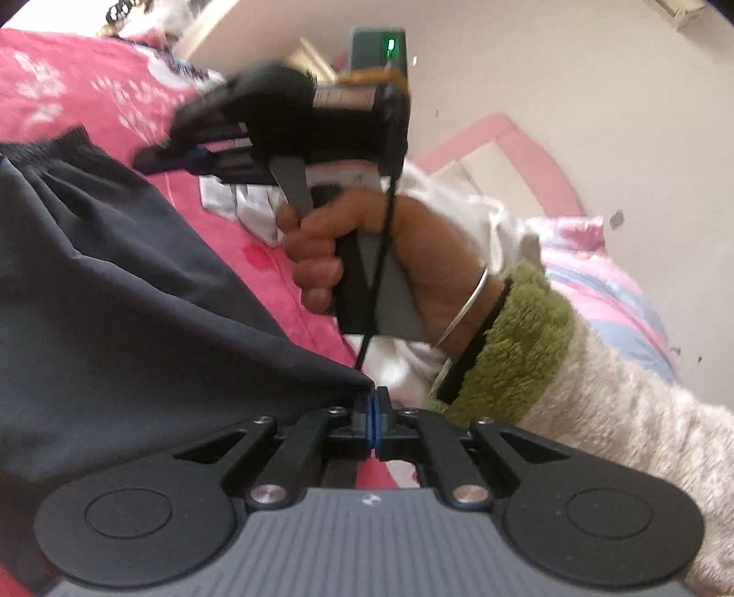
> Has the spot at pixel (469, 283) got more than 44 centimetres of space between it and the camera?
No
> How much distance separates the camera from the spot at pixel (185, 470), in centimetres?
6.2 centimetres
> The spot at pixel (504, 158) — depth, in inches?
49.6 inches
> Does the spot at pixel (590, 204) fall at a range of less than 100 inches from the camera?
Yes
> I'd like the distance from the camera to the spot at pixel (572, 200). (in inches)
45.9 inches
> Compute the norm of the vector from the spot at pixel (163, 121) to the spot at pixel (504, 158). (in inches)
51.1 inches
